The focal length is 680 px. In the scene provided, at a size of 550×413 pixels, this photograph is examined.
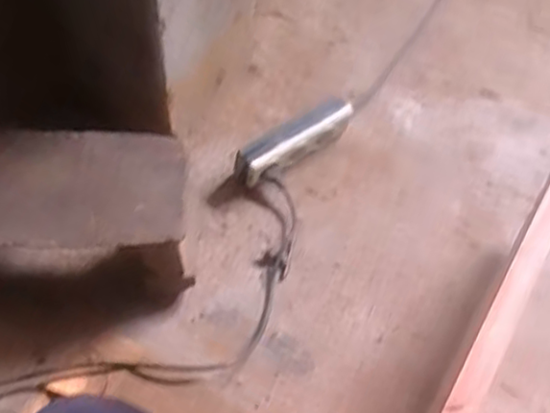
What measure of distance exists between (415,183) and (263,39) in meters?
0.376

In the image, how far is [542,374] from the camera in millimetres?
825

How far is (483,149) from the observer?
1.044 metres

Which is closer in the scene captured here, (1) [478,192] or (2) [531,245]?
(2) [531,245]

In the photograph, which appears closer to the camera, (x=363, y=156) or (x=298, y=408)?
(x=298, y=408)

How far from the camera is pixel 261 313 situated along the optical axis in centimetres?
85.6

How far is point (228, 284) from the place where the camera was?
88.0cm

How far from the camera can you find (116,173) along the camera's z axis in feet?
2.656

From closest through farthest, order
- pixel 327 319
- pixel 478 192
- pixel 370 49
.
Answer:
pixel 327 319, pixel 478 192, pixel 370 49

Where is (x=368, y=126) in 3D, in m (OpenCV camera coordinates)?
(0.143, -0.123, 1.052)

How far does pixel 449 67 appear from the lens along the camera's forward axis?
1.153 metres

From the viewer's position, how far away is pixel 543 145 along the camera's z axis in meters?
1.055

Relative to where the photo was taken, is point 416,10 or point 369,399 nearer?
point 369,399

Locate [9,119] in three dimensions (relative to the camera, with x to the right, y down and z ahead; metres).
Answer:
(-0.354, -0.116, 0.918)

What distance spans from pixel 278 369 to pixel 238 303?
9.9 centimetres

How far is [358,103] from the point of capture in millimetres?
1085

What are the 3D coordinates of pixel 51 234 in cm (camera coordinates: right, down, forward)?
(-24.9, 3.2, 76.8)

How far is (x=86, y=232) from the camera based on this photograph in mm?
775

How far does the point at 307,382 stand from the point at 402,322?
0.475 ft

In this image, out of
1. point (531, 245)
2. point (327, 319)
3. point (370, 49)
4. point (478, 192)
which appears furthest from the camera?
point (370, 49)

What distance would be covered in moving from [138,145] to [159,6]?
6.55 inches

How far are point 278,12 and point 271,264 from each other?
0.525 metres

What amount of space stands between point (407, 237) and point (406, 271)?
5.3 cm
